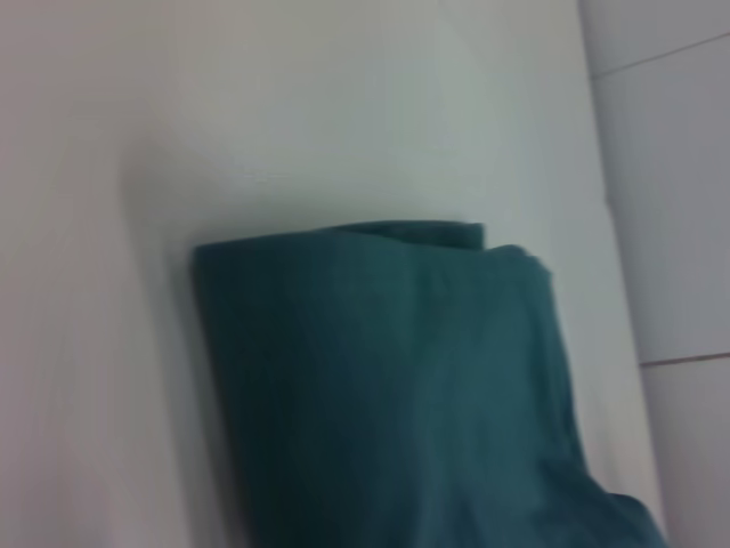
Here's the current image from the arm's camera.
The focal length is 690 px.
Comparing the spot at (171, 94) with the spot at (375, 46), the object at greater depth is the spot at (375, 46).
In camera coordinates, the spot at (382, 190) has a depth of 34.9 cm.
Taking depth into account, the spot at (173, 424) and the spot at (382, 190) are 18.1 cm apart.
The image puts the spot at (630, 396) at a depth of 72.9 cm.
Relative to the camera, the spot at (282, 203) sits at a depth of 27.3 cm.
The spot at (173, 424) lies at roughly 20.6 cm from the camera.
